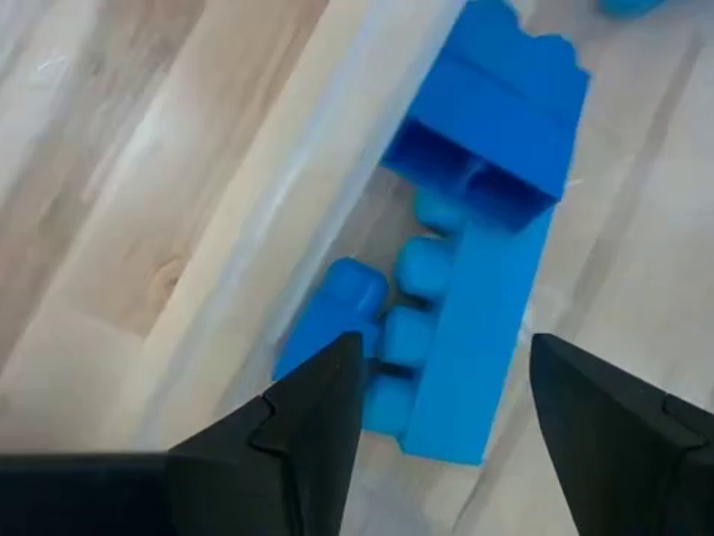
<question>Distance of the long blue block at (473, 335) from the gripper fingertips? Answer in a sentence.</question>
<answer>From the end effector fingertips to the long blue block at (473, 335) it is 3.7 inches.</answer>
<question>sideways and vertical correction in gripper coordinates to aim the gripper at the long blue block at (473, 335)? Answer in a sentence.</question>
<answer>To line the gripper up with the long blue block at (473, 335) in its own frame, it should move 0.7 inches to the right and 1.5 inches down.</answer>
